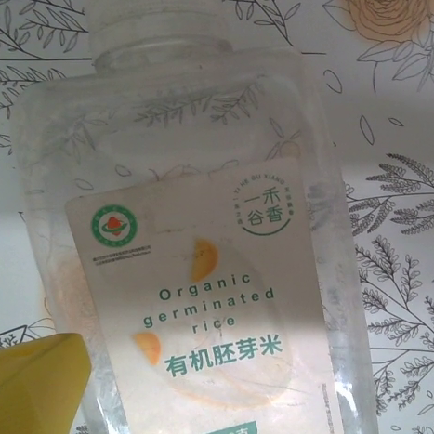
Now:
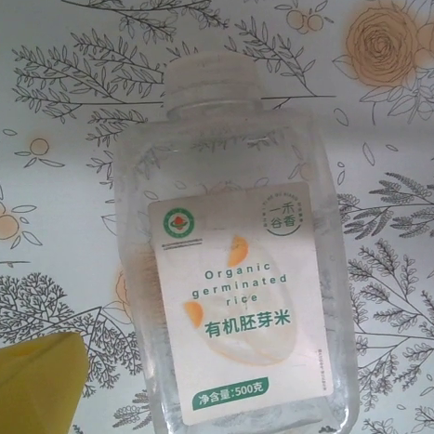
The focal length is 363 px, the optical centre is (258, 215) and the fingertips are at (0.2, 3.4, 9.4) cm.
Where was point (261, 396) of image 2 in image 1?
out of view
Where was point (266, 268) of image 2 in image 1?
[245, 280]
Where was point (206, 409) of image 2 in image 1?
out of view
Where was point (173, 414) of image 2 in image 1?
out of view
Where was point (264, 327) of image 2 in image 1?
[247, 359]
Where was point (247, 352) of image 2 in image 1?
[226, 392]
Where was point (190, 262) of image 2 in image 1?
[137, 279]
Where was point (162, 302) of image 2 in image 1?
[101, 335]
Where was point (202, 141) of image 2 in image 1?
[141, 103]
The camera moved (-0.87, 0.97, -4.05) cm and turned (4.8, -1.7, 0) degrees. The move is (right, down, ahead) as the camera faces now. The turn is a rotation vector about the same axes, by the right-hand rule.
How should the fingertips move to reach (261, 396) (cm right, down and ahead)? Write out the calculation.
Match in image 1: out of view, so can't triangulate
Depth by eye ≈ 14.1 cm
Right of the camera = (x - centre x) × depth / focal length = (261 - 258) × 14.1 / 363 = 0.1 cm
Down from the camera = (y - centre y) × depth / focal length = (396 - 215) × 14.1 / 363 = 7.0 cm
Offset = (right, down, depth) - fingertips = (0.1, 7.0, 14.1) - (0.2, 3.4, 9.4) = (-0.1, 3.6, 4.7) cm
Between the fingers? no
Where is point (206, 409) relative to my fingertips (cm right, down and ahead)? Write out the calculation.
Match in image 1: out of view, so can't triangulate
Depth by eye ≈ 13.8 cm
Right of the camera = (x - centre x) × depth / focal length = (206 - 258) × 13.8 / 363 = -2.0 cm
Down from the camera = (y - centre y) × depth / focal length = (409 - 215) × 13.8 / 363 = 7.4 cm
Offset = (right, down, depth) - fingertips = (-2.0, 7.4, 13.8) - (0.2, 3.4, 9.4) = (-2.2, 4.0, 4.4) cm
Between the fingers? no
